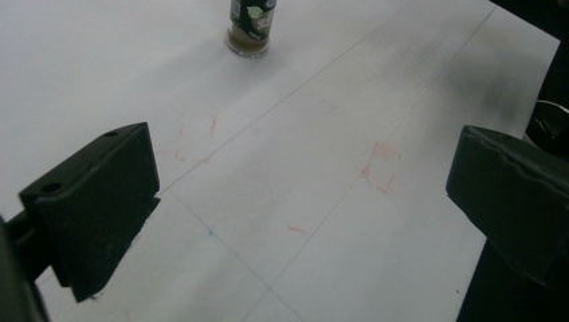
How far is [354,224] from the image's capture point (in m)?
0.21

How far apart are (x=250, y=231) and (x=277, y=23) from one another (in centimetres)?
22.8

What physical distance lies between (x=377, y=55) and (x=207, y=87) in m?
0.19

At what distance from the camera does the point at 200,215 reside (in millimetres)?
189

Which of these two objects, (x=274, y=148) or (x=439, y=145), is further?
(x=439, y=145)

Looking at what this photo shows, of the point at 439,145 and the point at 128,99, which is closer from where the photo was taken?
the point at 128,99

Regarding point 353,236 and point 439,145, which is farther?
point 439,145

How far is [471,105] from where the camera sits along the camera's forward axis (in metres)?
0.32

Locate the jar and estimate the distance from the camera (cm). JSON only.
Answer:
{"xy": [250, 26], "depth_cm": 24.6}

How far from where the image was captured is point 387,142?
0.855ft

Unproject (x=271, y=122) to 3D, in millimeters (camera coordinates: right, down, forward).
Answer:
(-11, -32, 242)

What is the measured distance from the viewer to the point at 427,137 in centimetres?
27.6

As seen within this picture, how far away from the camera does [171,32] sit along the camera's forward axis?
10.56 inches

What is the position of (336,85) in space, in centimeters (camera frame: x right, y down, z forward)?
(5.0, -7.4, 28.3)

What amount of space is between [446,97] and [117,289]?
0.34 meters

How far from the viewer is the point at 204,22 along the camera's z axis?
0.938 ft

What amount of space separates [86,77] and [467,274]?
324 millimetres

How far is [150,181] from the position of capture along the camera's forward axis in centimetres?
8.4
